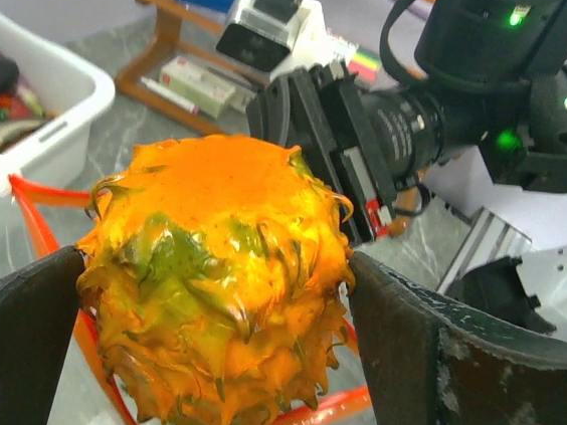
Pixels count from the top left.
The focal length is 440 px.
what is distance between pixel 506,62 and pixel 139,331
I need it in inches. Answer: Looks like 9.1 inches.
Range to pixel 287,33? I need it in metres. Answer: 0.251 metres, roughly.
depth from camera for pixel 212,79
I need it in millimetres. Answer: Pixel 212,79 sits about 671 millimetres away.
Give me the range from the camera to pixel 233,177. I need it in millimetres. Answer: Close to 131 millimetres.
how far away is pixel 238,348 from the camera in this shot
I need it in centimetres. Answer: Around 11.3 centimetres.
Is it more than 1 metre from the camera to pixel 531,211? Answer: no
